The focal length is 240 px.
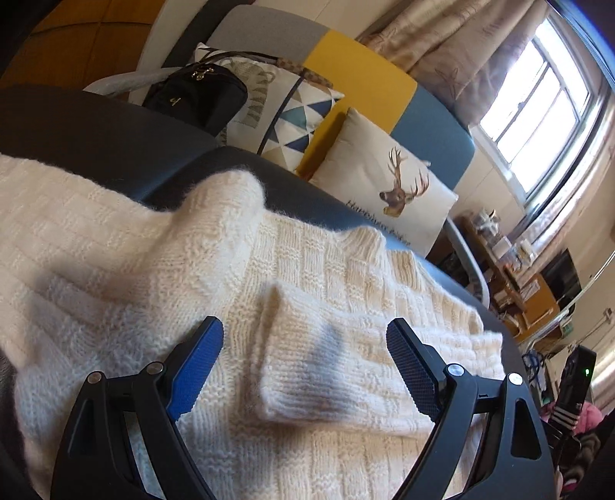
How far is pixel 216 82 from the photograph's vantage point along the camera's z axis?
446mm

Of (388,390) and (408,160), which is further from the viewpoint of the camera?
(408,160)

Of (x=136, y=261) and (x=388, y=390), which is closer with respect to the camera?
(x=136, y=261)

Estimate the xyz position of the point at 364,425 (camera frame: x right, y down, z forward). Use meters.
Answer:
(0.036, 0.099, 0.110)

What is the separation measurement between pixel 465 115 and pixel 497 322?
777 mm

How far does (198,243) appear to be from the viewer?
0.391 feet

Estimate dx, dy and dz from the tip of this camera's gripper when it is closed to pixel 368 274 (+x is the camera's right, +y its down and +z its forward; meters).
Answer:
(0.056, -0.020, 0.063)

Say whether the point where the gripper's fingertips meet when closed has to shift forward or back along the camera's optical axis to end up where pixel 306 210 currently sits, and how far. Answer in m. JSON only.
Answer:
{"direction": "forward", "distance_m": 0.127}

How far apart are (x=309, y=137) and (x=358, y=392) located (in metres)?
0.68

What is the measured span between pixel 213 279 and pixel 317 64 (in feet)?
2.59

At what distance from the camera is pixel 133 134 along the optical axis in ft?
0.65

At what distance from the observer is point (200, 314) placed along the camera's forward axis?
10.6 centimetres

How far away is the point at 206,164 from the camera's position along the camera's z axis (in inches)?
8.96

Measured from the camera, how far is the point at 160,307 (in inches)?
3.75

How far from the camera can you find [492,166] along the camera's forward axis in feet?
3.07

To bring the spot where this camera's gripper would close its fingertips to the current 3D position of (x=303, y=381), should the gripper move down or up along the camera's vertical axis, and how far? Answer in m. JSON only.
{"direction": "down", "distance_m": 0.034}

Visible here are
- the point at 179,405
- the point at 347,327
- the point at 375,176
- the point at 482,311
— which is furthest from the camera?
the point at 375,176

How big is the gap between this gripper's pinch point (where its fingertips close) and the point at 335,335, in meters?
0.03

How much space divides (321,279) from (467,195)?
1.33 metres

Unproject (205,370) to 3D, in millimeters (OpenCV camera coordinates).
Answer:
(-41, 48, 87)

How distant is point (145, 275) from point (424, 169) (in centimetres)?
82.8

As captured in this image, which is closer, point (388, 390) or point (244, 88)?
point (388, 390)

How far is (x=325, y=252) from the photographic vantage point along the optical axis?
195 mm

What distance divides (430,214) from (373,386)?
75.0 cm

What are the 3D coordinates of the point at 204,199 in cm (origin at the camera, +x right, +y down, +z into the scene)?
(-6.3, -3.7, 13.8)

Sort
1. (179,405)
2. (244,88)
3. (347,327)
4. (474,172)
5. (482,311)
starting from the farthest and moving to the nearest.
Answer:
(474,172), (244,88), (482,311), (347,327), (179,405)

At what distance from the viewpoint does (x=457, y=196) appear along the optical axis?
0.75 m
